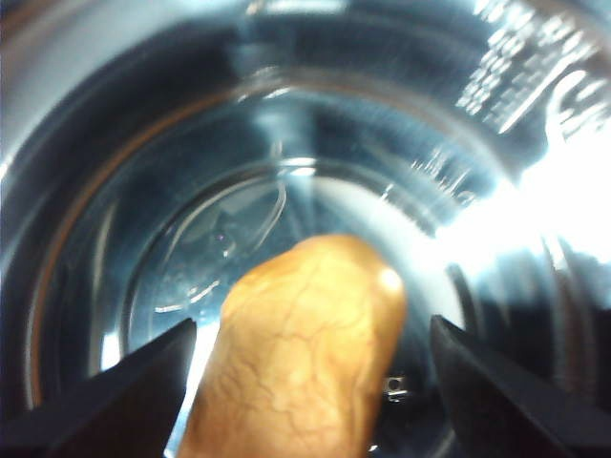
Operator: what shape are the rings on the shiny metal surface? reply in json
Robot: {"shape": "circular"}
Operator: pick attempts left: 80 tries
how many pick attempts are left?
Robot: there are 80 tries left.
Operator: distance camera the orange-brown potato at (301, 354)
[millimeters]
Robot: 97
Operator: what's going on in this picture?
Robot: a lumpy orange-brown thing that looks like a potato sits in a shiny round metal container, with dark gripper fingers on either side.
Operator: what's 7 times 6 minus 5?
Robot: it's 37
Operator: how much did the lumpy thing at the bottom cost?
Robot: can't tell from the photo
